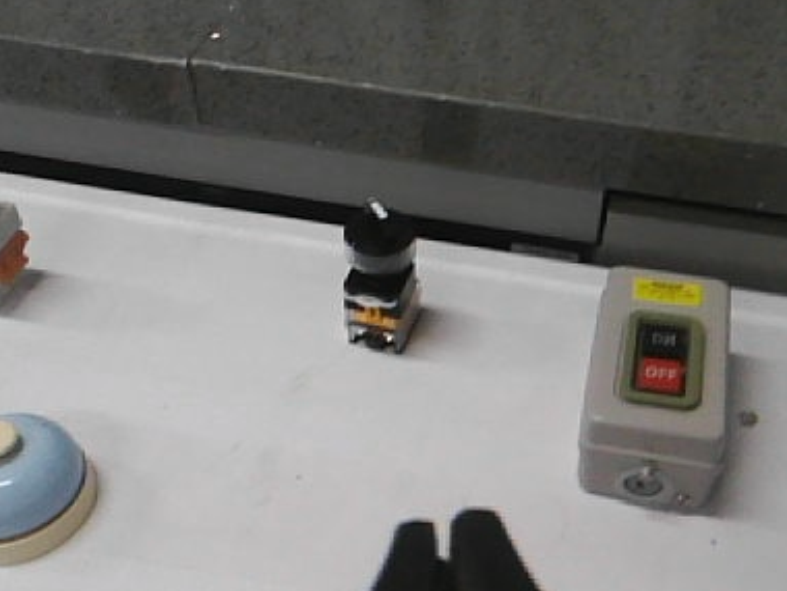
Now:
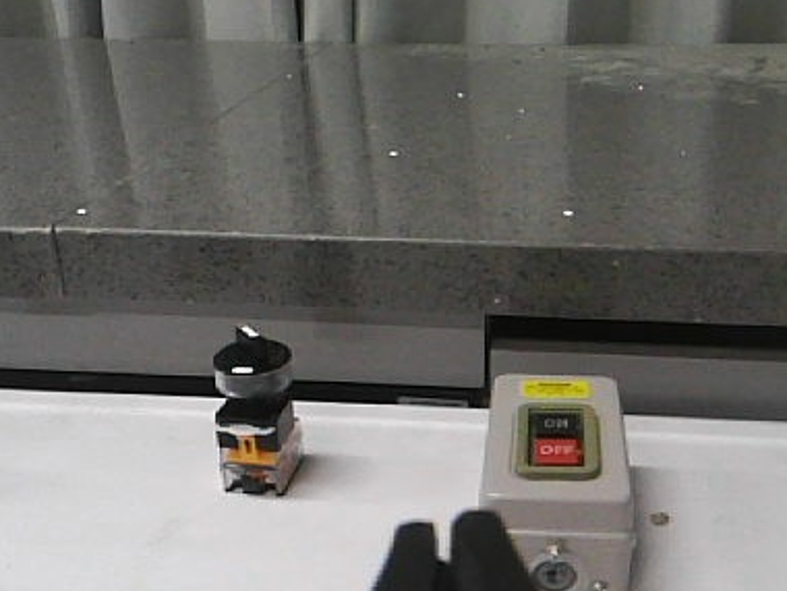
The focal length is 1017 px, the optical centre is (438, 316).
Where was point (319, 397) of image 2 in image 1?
[438, 236]
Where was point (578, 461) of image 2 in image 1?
[679, 389]
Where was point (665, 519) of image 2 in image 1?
[754, 419]
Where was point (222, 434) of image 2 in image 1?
[350, 302]
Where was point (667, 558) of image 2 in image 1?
[750, 464]
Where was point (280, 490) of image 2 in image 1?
[399, 347]
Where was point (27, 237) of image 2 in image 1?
[165, 68]
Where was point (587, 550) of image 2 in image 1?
[675, 471]
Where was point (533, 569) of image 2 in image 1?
[623, 479]
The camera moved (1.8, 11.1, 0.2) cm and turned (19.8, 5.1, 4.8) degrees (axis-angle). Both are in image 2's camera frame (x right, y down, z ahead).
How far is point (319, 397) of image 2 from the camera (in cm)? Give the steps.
Match in image 1: (438, 236)
Lens distortion: small
Corrected for the turn = (438, 236) rotated by (-19.8, -5.1, -4.8) degrees = (353, 599)
Disparity in y = 599 - 397 = 202 px
Pixels from centre = 599 - 316 = 283 px
Depth = (focal length × move down - pixels from centre × move ahead) / disparity = (1017 × 11.1 - 283 × 0.2) / 202 = (11288.7 - 56.6) / 202 = 11232.1 / 202 = 55.6 cm
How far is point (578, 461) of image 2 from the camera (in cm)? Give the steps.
Match in image 1: (679, 389)
Lens distortion: small
Corrected for the turn = (679, 389) rotated by (-19.8, -5.1, -4.8) degrees = (622, 743)
Disparity in y = 743 - 461 = 282 px
Pixels from centre = 743 - 316 = 427 px
Depth = (focal length × move down - pixels from centre × move ahead) / disparity = (1017 × 11.1 - 427 × 0.2) / 282 = (11288.7 - 85.4) / 282 = 11203.3 / 282 = 39.7 cm
